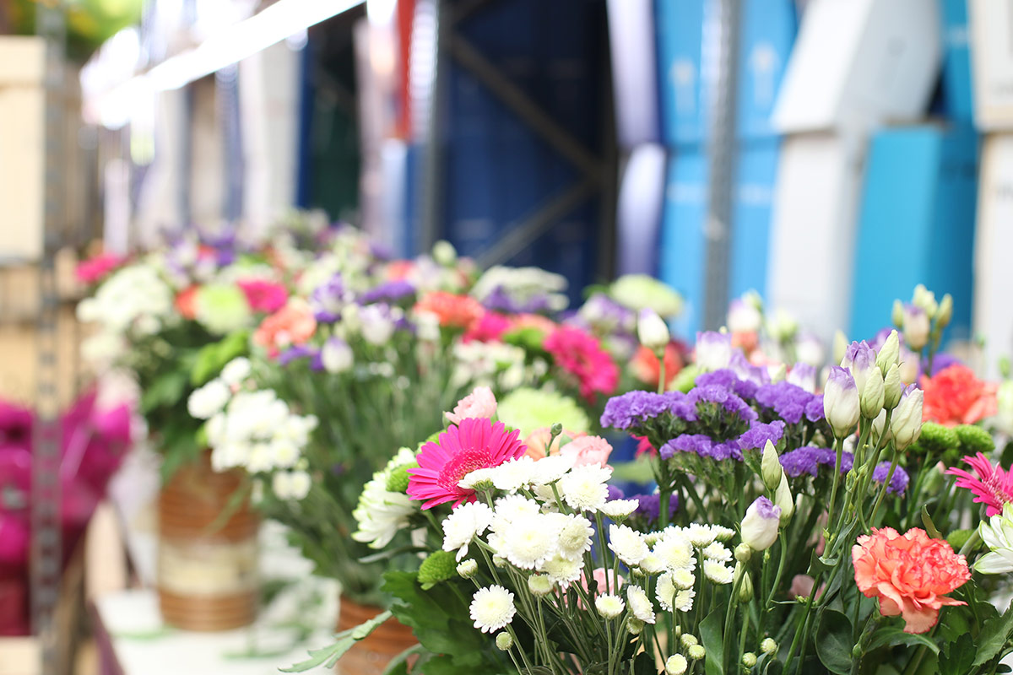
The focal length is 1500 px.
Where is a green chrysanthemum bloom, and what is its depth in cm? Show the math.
Pixel: (540, 411)
Edge pixels: (496, 407), (587, 416)
Size in pixels = √((587 - 496)² + (416 - 407)²) = 91 px
Real size ≈ 7.1 cm
Depth = focal length × real size / size in pixels = 1500 × 7.1 / 91 = 117.0 cm
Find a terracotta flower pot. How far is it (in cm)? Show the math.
Pixel: (207, 552)
Edge pixels: (201, 456), (213, 629)
Size in pixels = √((213 - 201)² + (629 - 456)²) = 173 px
Real size ≈ 21.7 cm
Depth = focal length × real size / size in pixels = 1500 × 21.7 / 173 = 188.2 cm
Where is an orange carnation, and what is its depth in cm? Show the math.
Pixel: (908, 574)
Edge pixels: (852, 547), (966, 603)
Size in pixels = √((966 - 852)² + (603 - 547)²) = 127 px
Real size ≈ 7.3 cm
Depth = focal length × real size / size in pixels = 1500 × 7.3 / 127 = 86.2 cm
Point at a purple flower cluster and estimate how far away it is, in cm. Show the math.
Pixel: (645, 407)
Edge pixels: (602, 413), (693, 404)
Size in pixels = √((693 - 602)² + (413 - 404)²) = 91 px
Real size ≈ 5.8 cm
Depth = focal length × real size / size in pixels = 1500 × 5.8 / 91 = 95.6 cm
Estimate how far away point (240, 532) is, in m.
1.90
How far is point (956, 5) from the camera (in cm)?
177.4
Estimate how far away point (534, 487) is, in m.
0.91
